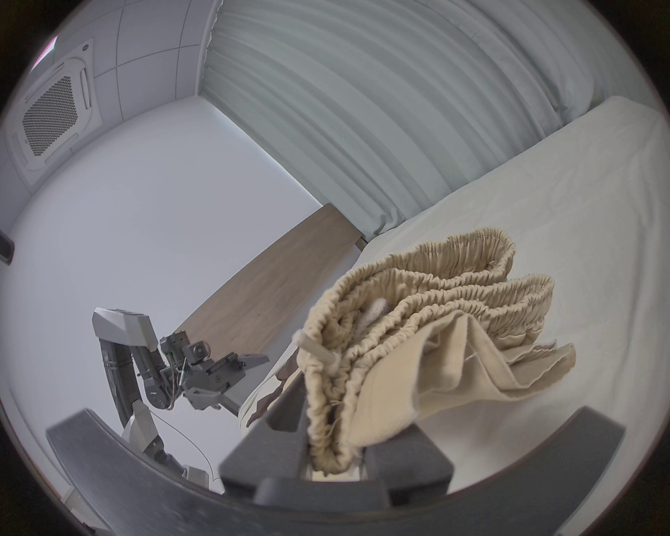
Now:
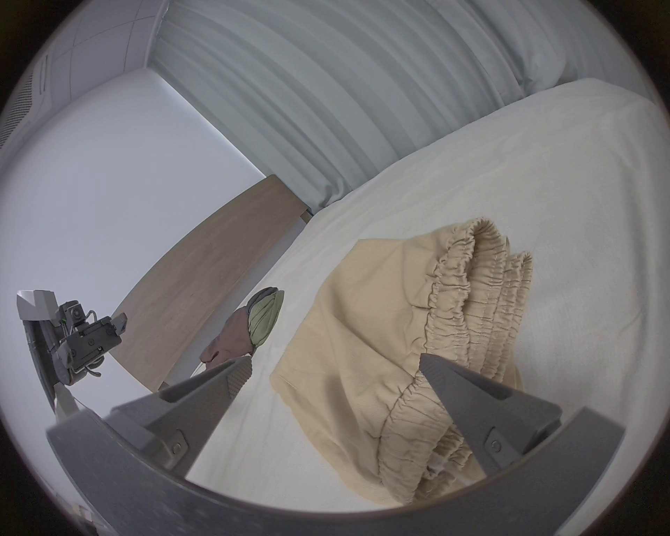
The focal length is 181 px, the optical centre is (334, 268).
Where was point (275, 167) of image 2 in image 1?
[332, 196]
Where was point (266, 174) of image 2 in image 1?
[323, 203]
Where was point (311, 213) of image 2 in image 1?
[365, 240]
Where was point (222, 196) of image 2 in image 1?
[283, 223]
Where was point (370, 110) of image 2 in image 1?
[423, 145]
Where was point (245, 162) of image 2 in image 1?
[302, 191]
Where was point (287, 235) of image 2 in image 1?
[344, 261]
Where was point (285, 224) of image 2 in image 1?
[342, 251]
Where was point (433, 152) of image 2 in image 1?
[486, 189]
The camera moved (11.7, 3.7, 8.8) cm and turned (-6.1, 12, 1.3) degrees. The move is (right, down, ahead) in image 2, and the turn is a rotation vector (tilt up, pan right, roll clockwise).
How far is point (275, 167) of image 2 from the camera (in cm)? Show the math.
Match in image 1: (332, 196)
Lens distortion: too large to triangulate
Depth by eye: about 116.9 cm
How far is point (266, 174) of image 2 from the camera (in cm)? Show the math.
Match in image 1: (323, 203)
Lens distortion: too large to triangulate
Depth by eye: about 124.7 cm
